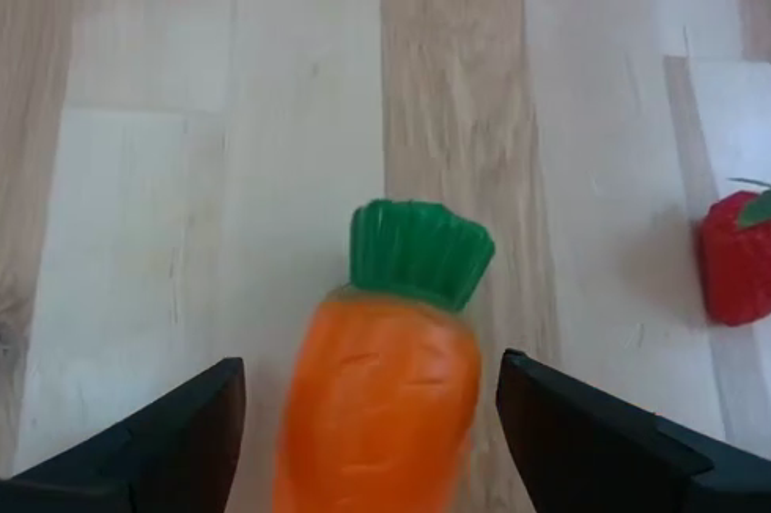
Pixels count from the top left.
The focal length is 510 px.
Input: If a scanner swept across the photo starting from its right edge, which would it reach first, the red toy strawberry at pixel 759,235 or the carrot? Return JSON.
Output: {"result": "the red toy strawberry"}
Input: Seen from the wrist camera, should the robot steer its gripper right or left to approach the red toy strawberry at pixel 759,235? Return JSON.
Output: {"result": "right"}
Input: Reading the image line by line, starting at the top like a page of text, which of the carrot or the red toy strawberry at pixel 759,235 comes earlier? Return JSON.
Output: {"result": "the red toy strawberry"}
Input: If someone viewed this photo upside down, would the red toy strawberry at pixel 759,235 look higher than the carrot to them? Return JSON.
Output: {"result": "no"}
